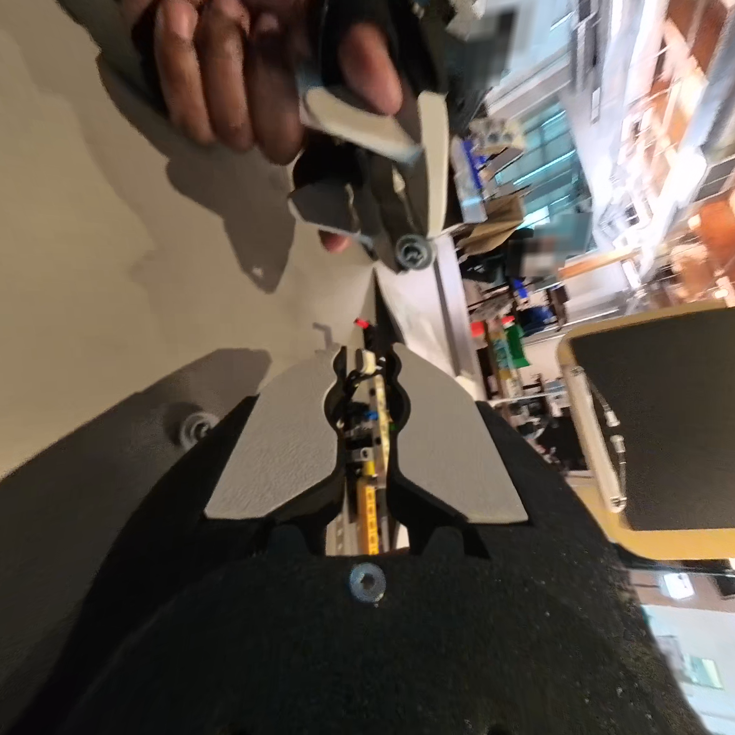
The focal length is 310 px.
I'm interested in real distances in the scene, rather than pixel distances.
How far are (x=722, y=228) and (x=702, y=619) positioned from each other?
5.026m

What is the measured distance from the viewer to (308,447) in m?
0.078

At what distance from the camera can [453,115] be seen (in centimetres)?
21.3

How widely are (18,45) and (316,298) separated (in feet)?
0.558

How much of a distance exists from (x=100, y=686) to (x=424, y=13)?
0.217 metres

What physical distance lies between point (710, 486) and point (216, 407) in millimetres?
606

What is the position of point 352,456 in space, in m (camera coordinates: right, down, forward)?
(-0.009, 0.056, 0.191)

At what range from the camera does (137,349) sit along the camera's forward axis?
0.129 metres

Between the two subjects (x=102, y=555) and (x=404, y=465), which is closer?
(x=404, y=465)

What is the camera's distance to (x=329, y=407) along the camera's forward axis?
0.095m

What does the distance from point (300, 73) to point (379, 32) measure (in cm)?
4.2

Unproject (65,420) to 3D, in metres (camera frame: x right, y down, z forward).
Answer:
(-0.102, 0.018, 0.105)

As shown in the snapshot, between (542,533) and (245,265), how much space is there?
7.59 inches

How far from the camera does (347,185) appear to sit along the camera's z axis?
0.169 m

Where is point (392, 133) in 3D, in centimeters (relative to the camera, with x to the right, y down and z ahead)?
(1.0, -9.3, 12.3)

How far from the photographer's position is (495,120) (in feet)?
8.041

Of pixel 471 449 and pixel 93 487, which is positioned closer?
pixel 471 449

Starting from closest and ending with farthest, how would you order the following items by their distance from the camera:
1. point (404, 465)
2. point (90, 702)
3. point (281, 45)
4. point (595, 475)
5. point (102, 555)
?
point (90, 702), point (404, 465), point (102, 555), point (281, 45), point (595, 475)

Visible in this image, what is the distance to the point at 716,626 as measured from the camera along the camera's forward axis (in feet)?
12.487

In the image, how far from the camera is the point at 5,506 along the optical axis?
0.090 meters

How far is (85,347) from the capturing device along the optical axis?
11.4 cm

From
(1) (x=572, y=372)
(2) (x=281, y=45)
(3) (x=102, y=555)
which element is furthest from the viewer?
(1) (x=572, y=372)

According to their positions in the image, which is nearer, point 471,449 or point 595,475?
point 471,449
